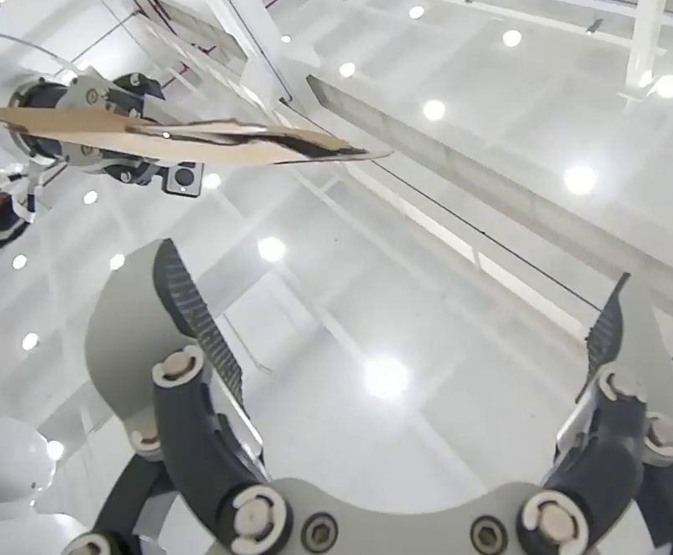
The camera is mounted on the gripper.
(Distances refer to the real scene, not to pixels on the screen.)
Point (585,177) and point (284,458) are 5.04 meters apart.
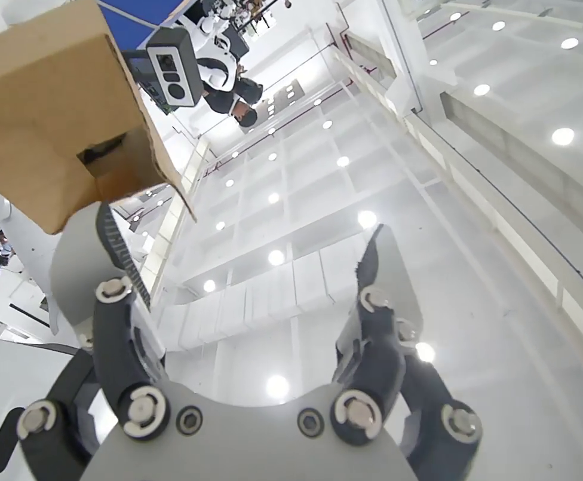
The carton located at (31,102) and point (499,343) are 5.88 meters apart.
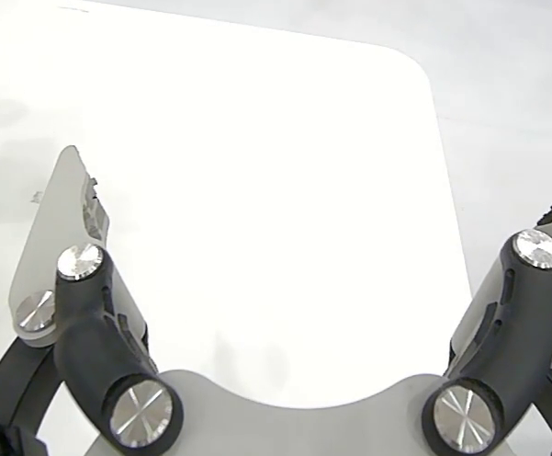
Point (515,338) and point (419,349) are 0.22 meters apart.
